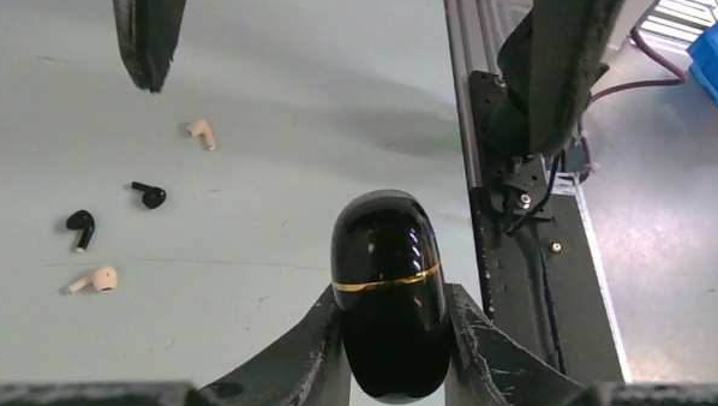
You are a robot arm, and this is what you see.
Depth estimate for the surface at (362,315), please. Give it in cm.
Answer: 11.0 centimetres.
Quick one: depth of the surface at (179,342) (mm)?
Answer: 370 millimetres.
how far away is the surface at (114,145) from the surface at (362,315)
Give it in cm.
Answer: 40.2 centimetres.
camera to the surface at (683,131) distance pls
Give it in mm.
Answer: 648 millimetres.
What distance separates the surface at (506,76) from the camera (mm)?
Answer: 473 millimetres.
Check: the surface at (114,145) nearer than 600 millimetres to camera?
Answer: Yep.
